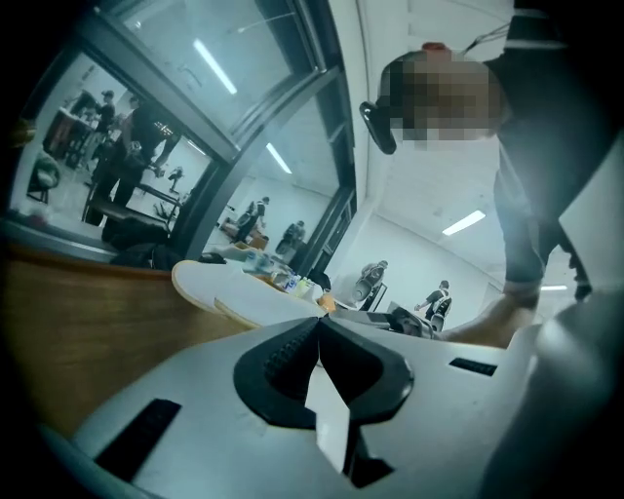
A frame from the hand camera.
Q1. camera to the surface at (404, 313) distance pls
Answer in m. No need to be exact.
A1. 0.2 meters, roughly.

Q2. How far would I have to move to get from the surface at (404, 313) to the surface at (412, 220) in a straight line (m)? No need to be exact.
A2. 4.0 meters or so.

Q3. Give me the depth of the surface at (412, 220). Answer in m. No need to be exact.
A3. 3.3 meters or so.

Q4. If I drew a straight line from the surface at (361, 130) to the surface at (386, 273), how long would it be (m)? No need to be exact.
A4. Just about 3.1 meters.

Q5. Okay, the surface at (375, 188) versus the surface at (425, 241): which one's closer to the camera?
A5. It's the surface at (375, 188).

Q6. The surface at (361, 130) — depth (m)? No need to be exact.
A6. Estimated at 1.3 meters.

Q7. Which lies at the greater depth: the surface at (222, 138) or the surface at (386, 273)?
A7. Looks like the surface at (386, 273).

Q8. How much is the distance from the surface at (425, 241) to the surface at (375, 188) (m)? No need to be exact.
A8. The distance is about 2.1 meters.

